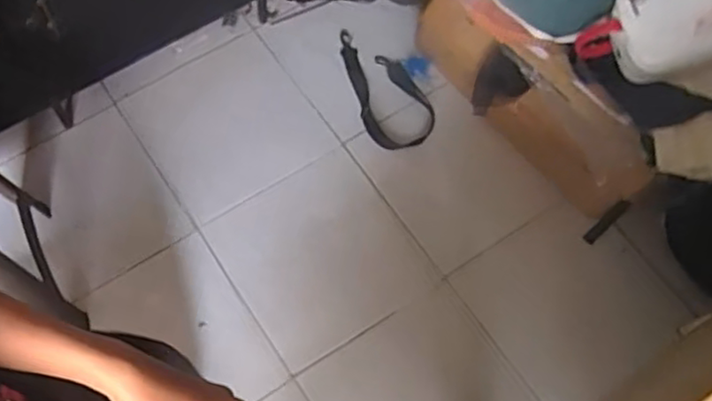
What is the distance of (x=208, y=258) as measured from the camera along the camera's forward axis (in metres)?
1.453

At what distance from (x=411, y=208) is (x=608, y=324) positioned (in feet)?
1.657

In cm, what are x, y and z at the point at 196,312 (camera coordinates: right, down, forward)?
(-35.7, 24.7, 139.8)

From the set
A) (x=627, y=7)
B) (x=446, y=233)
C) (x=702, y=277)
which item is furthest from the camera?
(x=446, y=233)

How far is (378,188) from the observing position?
1.593m

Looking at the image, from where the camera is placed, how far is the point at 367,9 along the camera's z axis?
5.686ft

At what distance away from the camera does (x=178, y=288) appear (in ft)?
4.673

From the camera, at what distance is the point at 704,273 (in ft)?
4.627

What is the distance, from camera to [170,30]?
160.2cm

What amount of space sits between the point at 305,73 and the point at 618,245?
32.46 inches

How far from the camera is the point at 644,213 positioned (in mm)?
1470

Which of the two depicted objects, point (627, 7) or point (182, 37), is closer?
point (627, 7)

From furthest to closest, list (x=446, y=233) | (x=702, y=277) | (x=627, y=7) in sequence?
(x=446, y=233), (x=702, y=277), (x=627, y=7)

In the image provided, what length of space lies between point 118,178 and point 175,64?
311 millimetres

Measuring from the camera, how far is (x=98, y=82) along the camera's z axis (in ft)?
5.002

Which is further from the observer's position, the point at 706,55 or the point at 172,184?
the point at 172,184

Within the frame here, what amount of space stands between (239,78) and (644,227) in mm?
981

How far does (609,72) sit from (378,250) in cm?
57.6

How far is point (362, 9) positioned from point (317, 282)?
0.731 m

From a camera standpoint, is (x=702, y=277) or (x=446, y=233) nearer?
(x=702, y=277)

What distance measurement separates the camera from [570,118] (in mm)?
1364

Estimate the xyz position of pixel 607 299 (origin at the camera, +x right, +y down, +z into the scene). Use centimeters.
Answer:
(54.6, 22.5, 150.6)

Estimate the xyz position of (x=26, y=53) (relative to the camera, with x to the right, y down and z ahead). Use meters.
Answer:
(-0.662, -0.292, 1.273)
